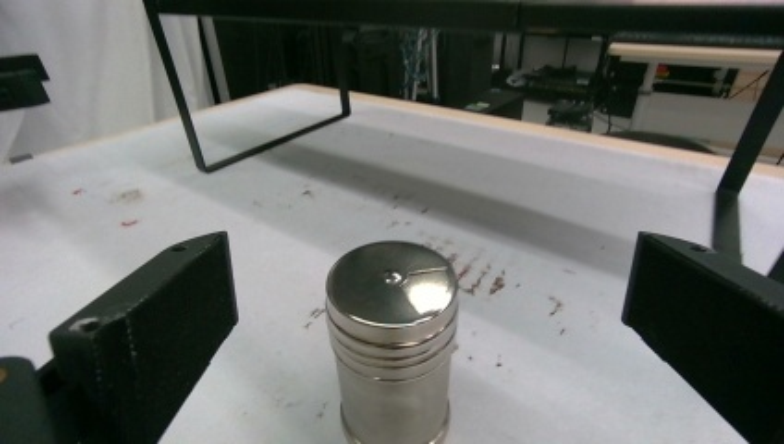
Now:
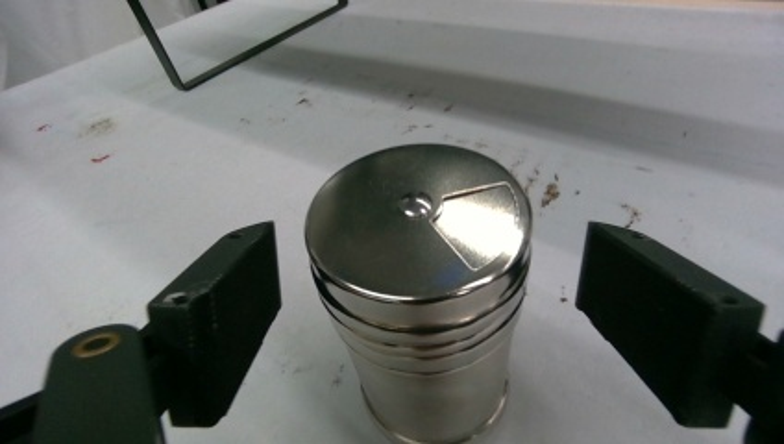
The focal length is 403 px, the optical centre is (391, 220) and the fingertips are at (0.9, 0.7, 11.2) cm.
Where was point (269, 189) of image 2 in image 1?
[274, 262]
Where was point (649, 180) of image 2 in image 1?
[572, 280]
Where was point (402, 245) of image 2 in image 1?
[382, 296]
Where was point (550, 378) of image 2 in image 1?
[482, 421]
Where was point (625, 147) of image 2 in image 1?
[558, 253]
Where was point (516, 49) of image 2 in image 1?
[483, 168]
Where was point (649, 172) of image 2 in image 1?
[573, 274]
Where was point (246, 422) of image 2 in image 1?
[244, 442]
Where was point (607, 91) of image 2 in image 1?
[549, 209]
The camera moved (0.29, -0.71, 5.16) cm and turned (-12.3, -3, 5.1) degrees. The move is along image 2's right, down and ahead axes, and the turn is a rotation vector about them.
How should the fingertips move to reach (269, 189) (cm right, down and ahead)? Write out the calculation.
Match in image 1: (274, 262)
Lens distortion: small
Without the rotation = (274, 262) rotated by (12.3, 3, -5.1) degrees = (297, 184)
Disparity in x = 297 - 269 = 28 px
Pixels from centre = 297 - 391 = -94 px
Depth = (focal length × move right - pixels from centre × move ahead) / disparity = (403 × 0.29 - (-94) × 5.16) / 28 = (116.87 - (-485.04)) / 28 = 601.91 / 28 = 21.5 cm
Right of the camera = (x - centre x) × depth / focal length = (269 - 391) × 21.5 / 403 = -6.5 cm
Down from the camera = (y - centre y) × depth / focal length = (189 - 220) × 21.5 / 403 = -1.7 cm
From the fingertips = (right, down, depth) - fingertips = (-6.5, -1.7, 21.5) - (0.9, 0.7, 11.2) = (-7.4, -2.4, 10.3) cm
If I closed now, would that point be between the fingertips? no
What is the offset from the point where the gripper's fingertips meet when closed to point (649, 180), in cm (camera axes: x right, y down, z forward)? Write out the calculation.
Match in image 1: (572, 280)
Lens distortion: small
Without the rotation = (572, 280) rotated by (12.3, 3, -5.1) degrees = (598, 176)
Disparity in x = 598 - 649 = -51 px
Pixels from centre = 598 - 391 = 207 px
Depth = (focal length × move right - pixels from centre × move ahead) / disparity = (403 × 0.29 - 207 × 5.16) / (-51) = (116.87 - 1068.12) / (-51) = -951.25 / (-51) = 18.7 cm
Right of the camera = (x - centre x) × depth / focal length = (649 - 391) × 18.7 / 403 = 12.0 cm
Down from the camera = (y - centre y) × depth / focal length = (180 - 220) × 18.7 / 403 = -1.9 cm
From the fingertips = (right, down, depth) - fingertips = (12.0, -1.9, 18.7) - (0.9, 0.7, 11.2) = (11.1, -2.6, 7.5) cm
If I closed now, would that point be between the fingertips? no
